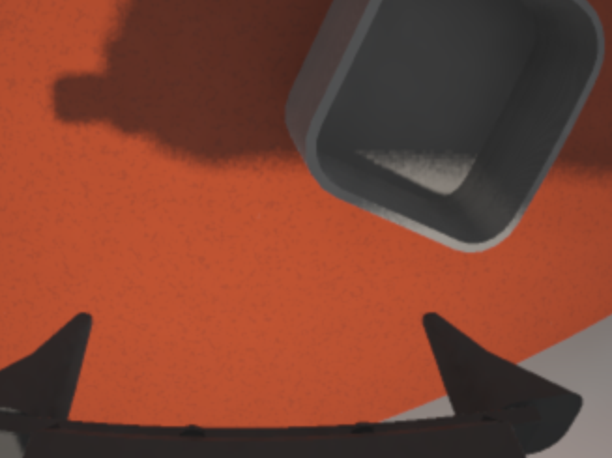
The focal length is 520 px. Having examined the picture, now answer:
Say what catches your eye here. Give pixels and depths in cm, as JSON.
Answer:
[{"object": "bin", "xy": [444, 79], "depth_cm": 31.8}]

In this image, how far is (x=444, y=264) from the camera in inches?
15.17

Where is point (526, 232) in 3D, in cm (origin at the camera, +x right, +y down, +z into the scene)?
(17.5, 0.4, 38.7)

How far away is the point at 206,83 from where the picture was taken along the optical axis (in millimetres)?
297

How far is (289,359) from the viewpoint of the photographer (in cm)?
40.0

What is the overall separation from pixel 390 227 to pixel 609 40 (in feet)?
0.725

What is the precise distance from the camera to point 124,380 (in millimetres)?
385

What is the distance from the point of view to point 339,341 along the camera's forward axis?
1.313 feet

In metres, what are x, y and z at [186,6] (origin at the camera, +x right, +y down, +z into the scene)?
(-0.066, -0.128, 0.274)

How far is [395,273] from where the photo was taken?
381 millimetres

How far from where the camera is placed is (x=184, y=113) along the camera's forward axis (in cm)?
30.2

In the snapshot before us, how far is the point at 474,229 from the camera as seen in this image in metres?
0.311
